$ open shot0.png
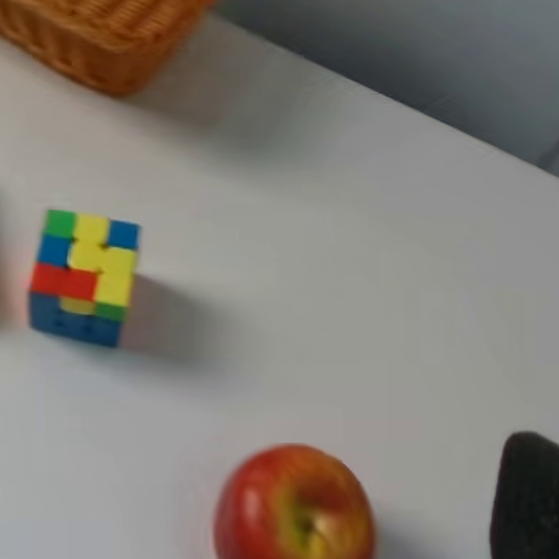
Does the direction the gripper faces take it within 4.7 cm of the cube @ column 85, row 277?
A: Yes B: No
B: No
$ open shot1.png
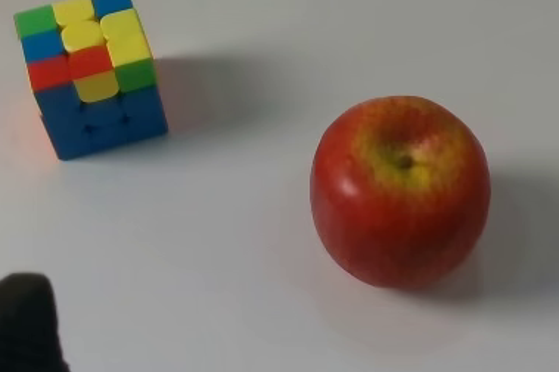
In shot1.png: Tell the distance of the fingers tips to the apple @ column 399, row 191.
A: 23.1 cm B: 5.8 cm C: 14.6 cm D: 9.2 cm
A: 23.1 cm
